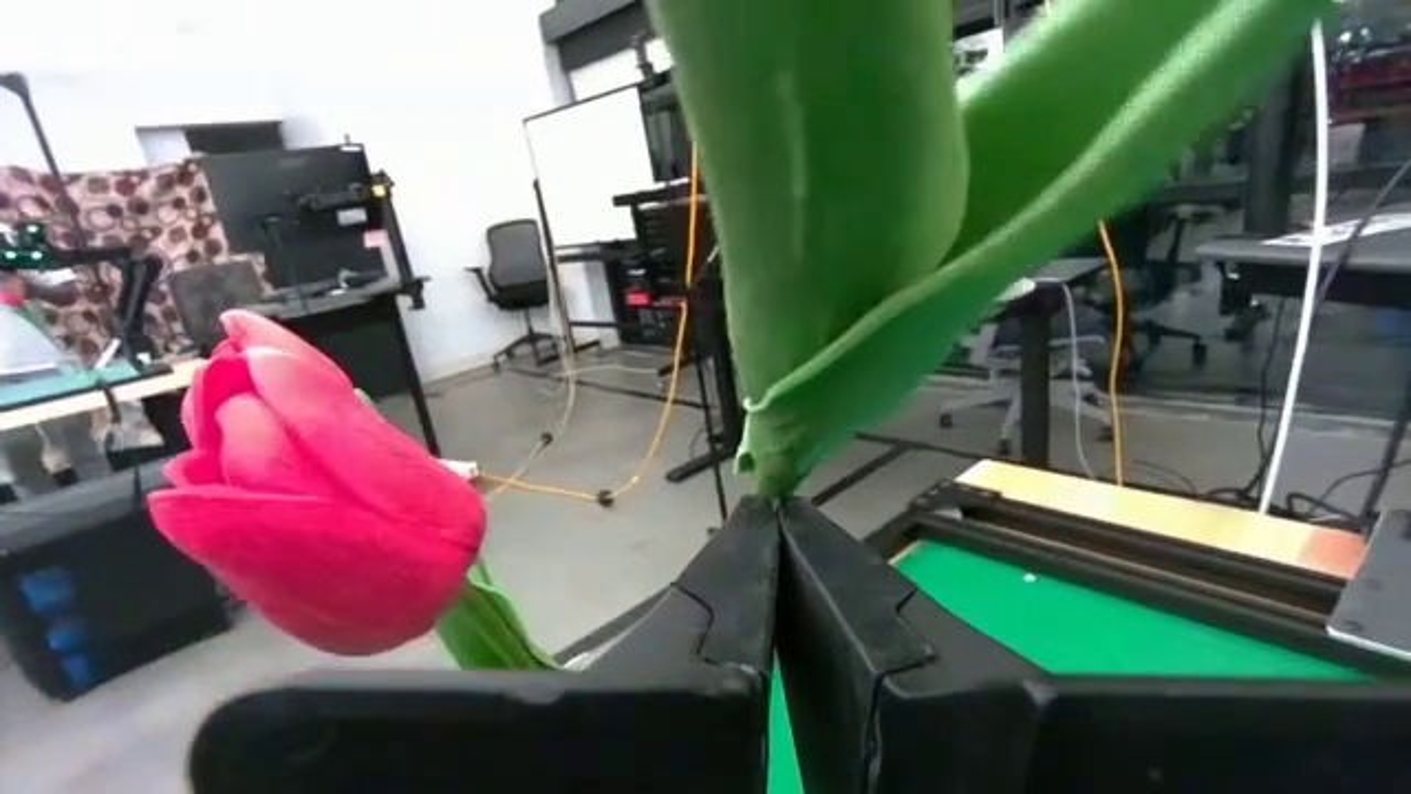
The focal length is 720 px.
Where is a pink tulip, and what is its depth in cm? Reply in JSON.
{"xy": [311, 506], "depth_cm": 8.9}
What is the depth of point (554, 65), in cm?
484.4
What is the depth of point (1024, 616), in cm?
49.6
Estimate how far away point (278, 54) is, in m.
4.056
